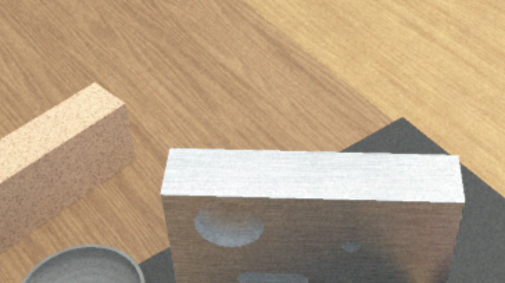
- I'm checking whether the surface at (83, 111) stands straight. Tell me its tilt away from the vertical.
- Approx. 90 deg
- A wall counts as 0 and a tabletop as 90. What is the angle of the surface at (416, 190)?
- Approx. 90 deg
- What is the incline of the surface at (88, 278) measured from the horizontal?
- Approx. 33 deg
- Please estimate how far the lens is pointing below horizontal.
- Approx. 44 deg
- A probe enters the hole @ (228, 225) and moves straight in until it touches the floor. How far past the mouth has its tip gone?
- Approx. 0.7 cm
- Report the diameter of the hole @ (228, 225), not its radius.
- Approx. 4.1 cm
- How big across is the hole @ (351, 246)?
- Approx. 1.0 cm
